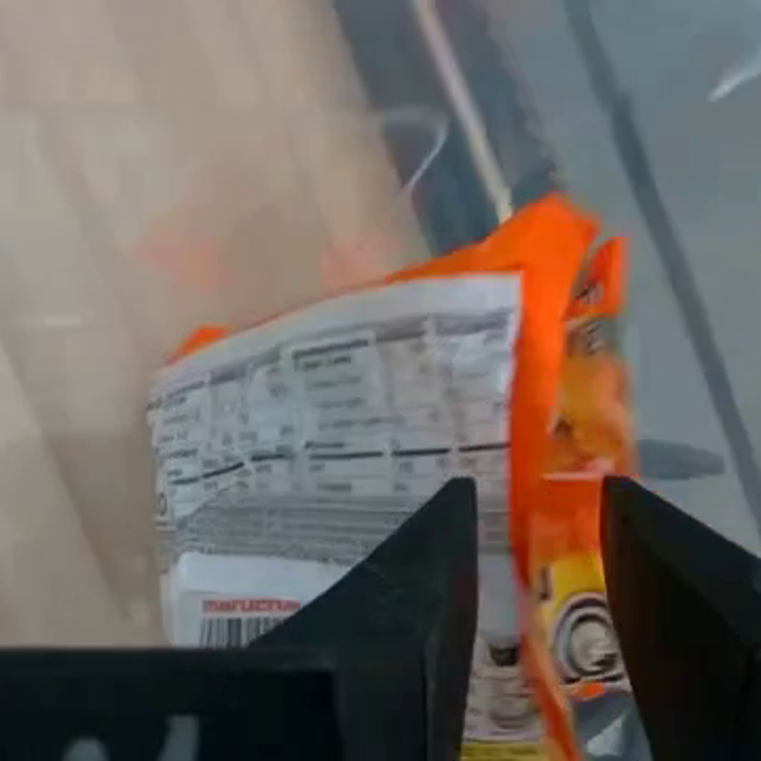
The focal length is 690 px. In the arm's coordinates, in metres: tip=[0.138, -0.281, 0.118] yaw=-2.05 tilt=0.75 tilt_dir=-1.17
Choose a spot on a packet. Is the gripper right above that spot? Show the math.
Packet: at (436, 377)
Going straight down, the gripper lands at: (514, 505)
Gap right in the image ≈ -0.010 m
Gap up in the image ≈ 0.023 m
Image right, in the arm's axes = (cos(yaw), sin(yaw)) = (cos(-2.05), sin(-2.05)) = (-0.461, -0.887)
Image up, in the arm's axes = (-sin(yaw), cos(yaw)) = (0.887, -0.461)
Move = gap right × image right + gap up × image up = -0.010 × (-0.461, -0.887) + 0.023 × (0.887, -0.461) = (0.025, -0.002) m
Goal = tip + move = (0.138, -0.281) + (0.025, -0.002) = (0.163, -0.283) m
Distance to move = √(0.025² + (-0.002)²) = 0.025 m
Lined up (within 0.02 m)? 0.025 ≥ 0.02, so no
